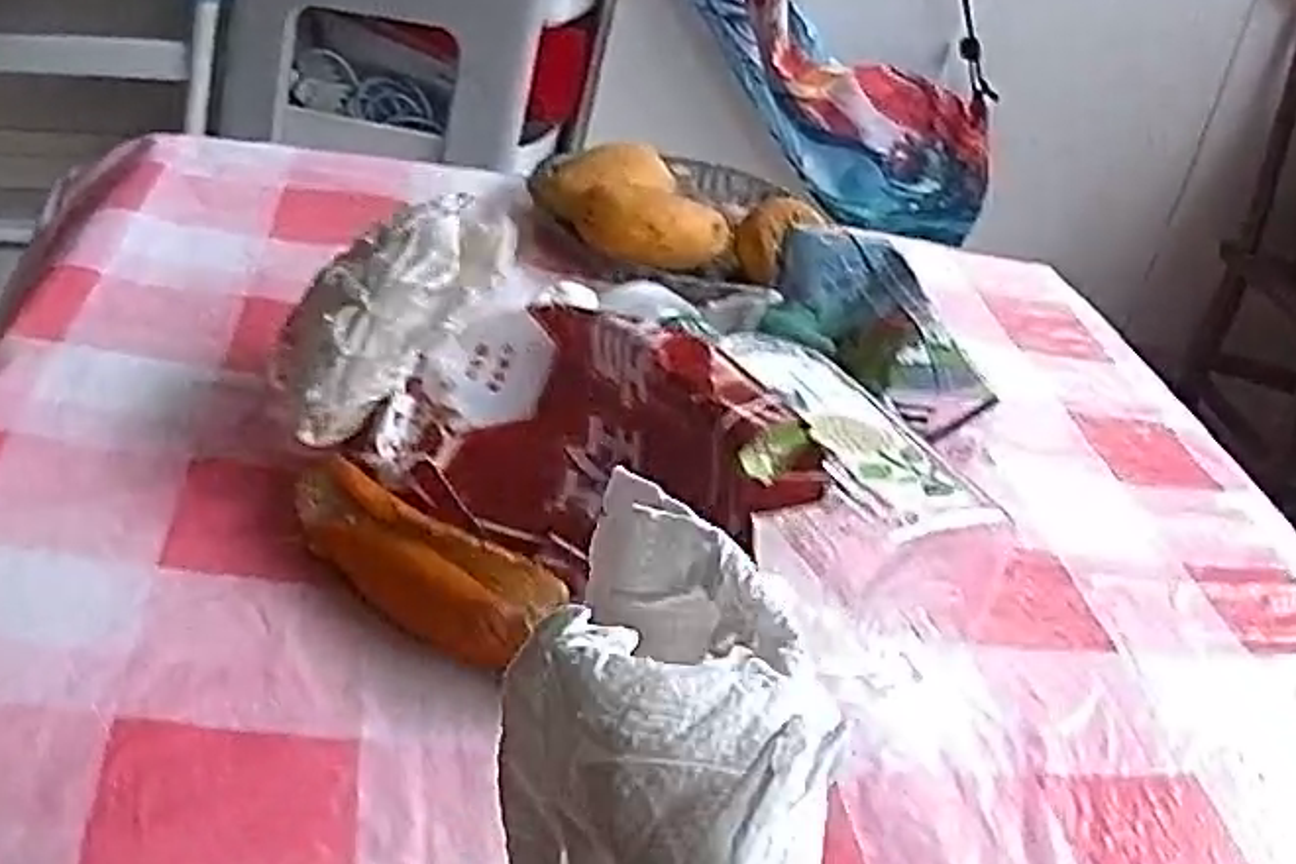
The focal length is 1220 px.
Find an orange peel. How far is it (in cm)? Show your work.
Location: (423, 570)
Endpoints: (392, 627), (443, 516)
Apparent size = √((443 - 392)² + (627 - 516)²) = 122 px
Actual size ≈ 2.9 cm
Distance from the camera = focal length · actual size / apparent size = 1220 · 2.9 / 122 = 29.0 cm
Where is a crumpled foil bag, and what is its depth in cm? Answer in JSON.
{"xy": [383, 315], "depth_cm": 30.7}
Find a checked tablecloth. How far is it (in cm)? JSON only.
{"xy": [226, 806], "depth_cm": 23.6}
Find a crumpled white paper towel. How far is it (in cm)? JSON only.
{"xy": [678, 766], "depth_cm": 10.7}
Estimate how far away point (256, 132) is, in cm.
125.0
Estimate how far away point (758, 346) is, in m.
0.346
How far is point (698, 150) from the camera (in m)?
1.339
